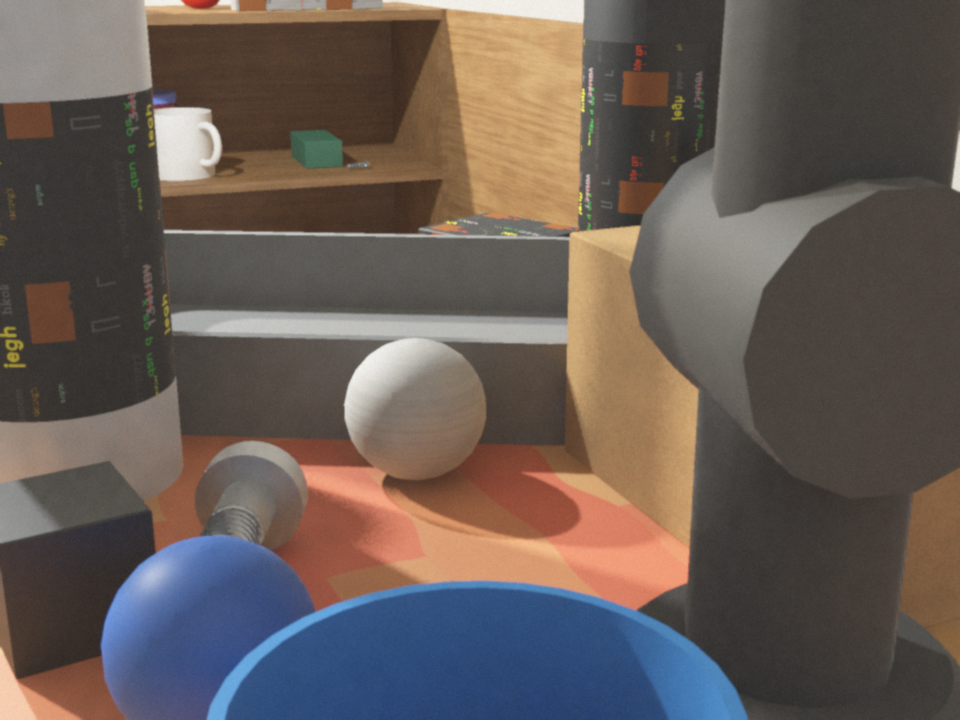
Prompt: I'm trying to tell which is farther from the camera, the spot at <909, 594> or the ball at <415, 409>.
A) the spot at <909, 594>
B) the ball at <415, 409>
Response: B

Prompt: Quick one: the spot at <46, 628> nearer the lens than the bolt at <252, 494>?
A) No
B) Yes
Response: B

Prompt: Is the separation between the spot at <565, 128> and the camera under 37 inches?
A) No
B) Yes
Response: A

